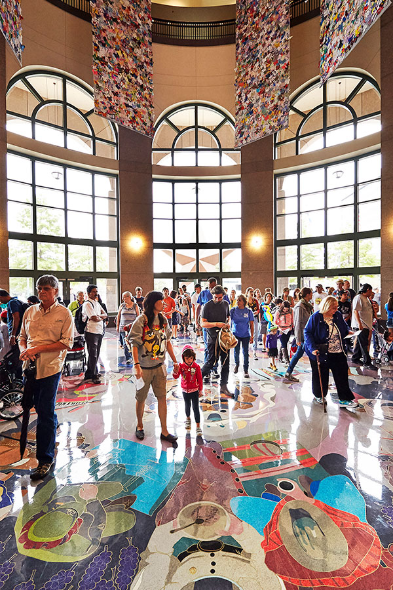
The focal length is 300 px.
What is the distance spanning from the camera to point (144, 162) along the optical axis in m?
14.0

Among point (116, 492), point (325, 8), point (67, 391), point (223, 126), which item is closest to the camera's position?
point (116, 492)

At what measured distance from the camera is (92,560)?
1.95m

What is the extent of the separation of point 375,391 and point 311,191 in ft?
36.7

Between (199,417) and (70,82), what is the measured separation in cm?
1497

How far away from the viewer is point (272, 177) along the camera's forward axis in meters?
13.9

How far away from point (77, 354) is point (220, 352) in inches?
121

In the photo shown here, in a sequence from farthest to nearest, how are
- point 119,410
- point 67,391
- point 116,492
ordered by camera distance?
point 67,391
point 119,410
point 116,492

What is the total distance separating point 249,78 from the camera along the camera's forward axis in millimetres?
11680

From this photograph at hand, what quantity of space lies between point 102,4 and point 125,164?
17.3 feet

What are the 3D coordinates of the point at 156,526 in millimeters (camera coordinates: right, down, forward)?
(-295, 1693, 2209)

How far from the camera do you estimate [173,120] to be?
1499 cm

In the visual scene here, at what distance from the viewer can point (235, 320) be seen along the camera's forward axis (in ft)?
18.2

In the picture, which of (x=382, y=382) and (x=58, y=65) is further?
(x=58, y=65)

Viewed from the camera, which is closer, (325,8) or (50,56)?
(325,8)

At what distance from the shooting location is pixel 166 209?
599 inches

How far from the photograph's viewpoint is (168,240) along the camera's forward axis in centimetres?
1528

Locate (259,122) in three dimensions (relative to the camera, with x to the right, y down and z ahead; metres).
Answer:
(2.41, -6.63, 11.64)

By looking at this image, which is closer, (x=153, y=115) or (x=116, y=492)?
(x=116, y=492)

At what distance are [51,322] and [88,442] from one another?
60.3 inches

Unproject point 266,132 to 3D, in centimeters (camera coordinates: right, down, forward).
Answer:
(264, -615, 1141)

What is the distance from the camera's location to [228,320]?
520 centimetres

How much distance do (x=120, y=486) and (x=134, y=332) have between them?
4.69 ft
